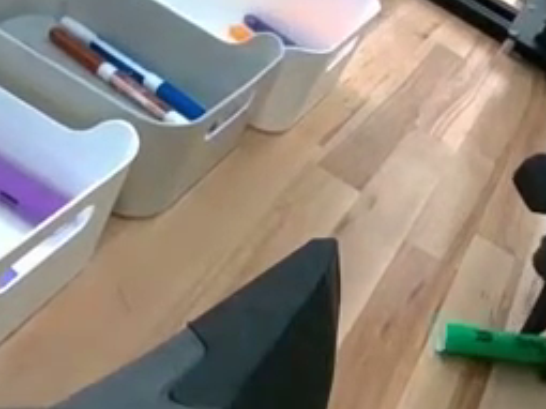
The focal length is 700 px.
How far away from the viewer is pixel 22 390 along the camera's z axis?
33.9 centimetres

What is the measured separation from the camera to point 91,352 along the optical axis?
361 mm

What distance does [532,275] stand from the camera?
0.494 m

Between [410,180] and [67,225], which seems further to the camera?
[410,180]

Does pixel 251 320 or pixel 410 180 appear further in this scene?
pixel 410 180

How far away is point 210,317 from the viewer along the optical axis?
80 mm

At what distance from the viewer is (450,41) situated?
2.389ft

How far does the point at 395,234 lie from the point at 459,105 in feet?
0.692

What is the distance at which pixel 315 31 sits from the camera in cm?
59.1

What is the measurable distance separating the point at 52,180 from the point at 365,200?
0.208 metres

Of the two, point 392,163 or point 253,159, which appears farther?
point 392,163

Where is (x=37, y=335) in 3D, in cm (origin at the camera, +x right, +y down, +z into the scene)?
(-10.8, 6.1, 36.0)

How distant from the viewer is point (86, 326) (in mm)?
370

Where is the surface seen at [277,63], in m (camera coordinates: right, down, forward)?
(0.004, -0.090, 0.444)

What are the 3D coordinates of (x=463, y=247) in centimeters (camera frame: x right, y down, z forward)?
(14.0, 3.2, 49.7)

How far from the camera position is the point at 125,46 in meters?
0.519

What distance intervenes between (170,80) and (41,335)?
0.710ft

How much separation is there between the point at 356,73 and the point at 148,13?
7.96 inches

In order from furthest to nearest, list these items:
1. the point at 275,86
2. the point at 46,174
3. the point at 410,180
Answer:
the point at 410,180
the point at 275,86
the point at 46,174

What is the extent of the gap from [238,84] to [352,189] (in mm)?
109

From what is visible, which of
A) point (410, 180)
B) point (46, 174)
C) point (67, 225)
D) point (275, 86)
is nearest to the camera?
point (67, 225)

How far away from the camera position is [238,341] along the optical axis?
0.240 feet

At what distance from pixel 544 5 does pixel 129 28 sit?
21.56 inches
